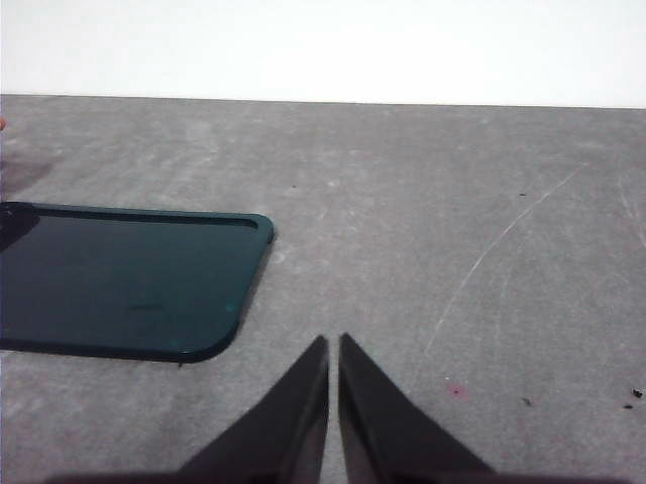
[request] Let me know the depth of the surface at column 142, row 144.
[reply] The surface at column 142, row 144 appears at a camera distance of 556 mm.
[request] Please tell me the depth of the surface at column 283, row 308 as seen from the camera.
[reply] The surface at column 283, row 308 appears at a camera distance of 309 mm.
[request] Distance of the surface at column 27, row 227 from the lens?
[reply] From the lens, the surface at column 27, row 227 is about 390 mm away.
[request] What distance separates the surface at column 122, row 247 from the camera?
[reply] The surface at column 122, row 247 sits 365 mm from the camera.
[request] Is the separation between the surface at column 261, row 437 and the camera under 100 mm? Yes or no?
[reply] Yes.
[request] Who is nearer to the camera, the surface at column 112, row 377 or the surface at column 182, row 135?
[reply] Between the surface at column 182, row 135 and the surface at column 112, row 377, the nearer to the camera turns out to be the surface at column 112, row 377.
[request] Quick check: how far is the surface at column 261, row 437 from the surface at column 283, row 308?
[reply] The direct distance between the surface at column 261, row 437 and the surface at column 283, row 308 works out to 235 mm.
